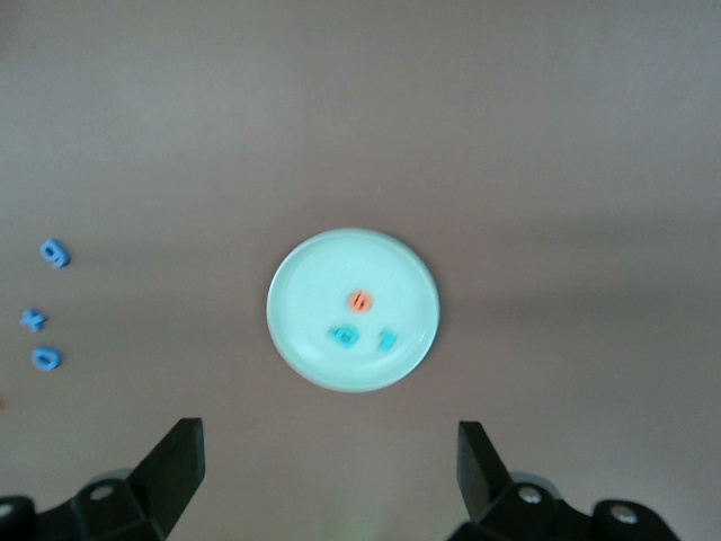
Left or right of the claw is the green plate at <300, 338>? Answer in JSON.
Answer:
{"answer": "left"}
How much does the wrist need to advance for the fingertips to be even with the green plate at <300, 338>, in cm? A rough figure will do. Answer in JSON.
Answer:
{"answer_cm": 37}
